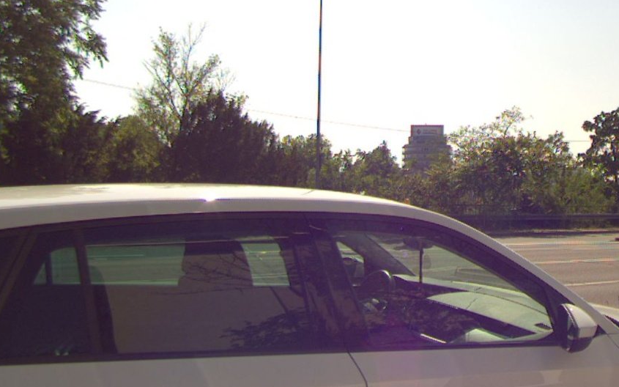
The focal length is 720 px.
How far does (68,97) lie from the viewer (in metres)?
27.1

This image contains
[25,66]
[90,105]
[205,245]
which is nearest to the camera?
[205,245]

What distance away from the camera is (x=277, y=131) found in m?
36.0

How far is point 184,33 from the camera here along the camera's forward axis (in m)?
33.7

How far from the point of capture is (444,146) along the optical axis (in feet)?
148

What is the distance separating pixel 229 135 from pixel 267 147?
2492 mm

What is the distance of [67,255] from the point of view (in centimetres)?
195

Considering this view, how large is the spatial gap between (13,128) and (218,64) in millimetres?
9283

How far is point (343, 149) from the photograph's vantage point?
100ft

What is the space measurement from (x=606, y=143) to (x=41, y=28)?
1313 inches

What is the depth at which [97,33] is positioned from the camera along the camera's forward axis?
28.6 metres

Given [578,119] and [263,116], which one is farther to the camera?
[578,119]

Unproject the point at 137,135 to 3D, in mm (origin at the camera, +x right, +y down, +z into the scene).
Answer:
(-7241, -2363, 31893)

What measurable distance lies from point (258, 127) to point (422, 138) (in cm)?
1528

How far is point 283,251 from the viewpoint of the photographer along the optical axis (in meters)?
2.22

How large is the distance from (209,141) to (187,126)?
5.20 feet

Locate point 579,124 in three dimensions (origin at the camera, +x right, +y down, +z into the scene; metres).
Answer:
(17.97, -4.47, 46.39)

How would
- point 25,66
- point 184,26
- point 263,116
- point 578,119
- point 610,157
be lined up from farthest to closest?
point 578,119
point 610,157
point 263,116
point 184,26
point 25,66

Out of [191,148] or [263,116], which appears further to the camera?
[263,116]

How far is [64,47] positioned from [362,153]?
1323 centimetres

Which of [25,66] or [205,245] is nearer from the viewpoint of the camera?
[205,245]

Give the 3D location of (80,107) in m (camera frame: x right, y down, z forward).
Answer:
(-9.41, -3.44, 31.37)

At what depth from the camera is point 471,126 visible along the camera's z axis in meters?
44.3
